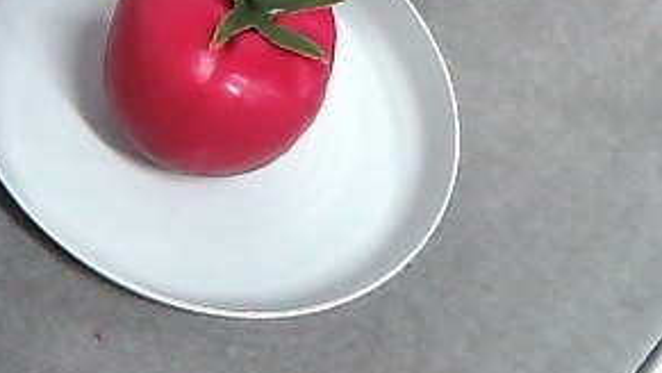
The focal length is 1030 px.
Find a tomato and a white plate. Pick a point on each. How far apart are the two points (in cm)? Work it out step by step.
Tomato: at (221, 30), depth ≈ 32.5 cm
White plate: at (287, 237), depth ≈ 37.4 cm
Gap across the image ≈ 6.8 cm
Depth gap = 37.4 − 32.5 = 4.9 cm
Straight-line distance = √(gap across the image² + depth gap²) = √(6.8² + 4.9²) = 8.4 cm
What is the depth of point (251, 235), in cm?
36.9
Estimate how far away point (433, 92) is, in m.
0.42
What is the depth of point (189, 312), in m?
0.35
